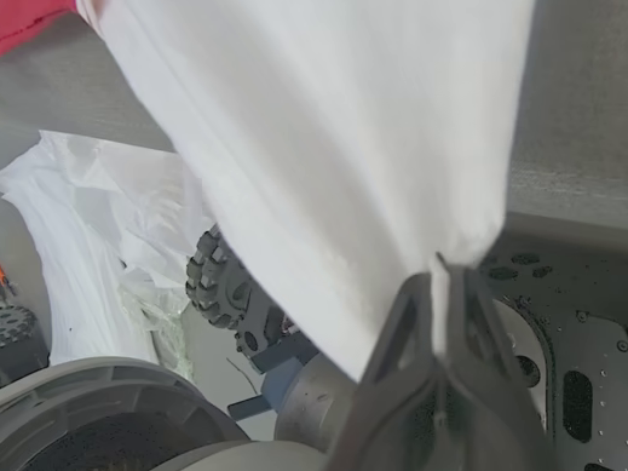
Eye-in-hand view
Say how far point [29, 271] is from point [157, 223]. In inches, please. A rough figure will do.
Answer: 34
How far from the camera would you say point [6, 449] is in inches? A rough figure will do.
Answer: 14
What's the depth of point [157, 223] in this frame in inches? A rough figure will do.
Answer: 39
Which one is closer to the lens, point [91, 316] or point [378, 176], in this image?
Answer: point [378, 176]
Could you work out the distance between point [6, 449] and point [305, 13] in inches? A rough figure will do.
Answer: 13
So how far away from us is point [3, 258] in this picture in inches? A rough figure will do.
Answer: 73
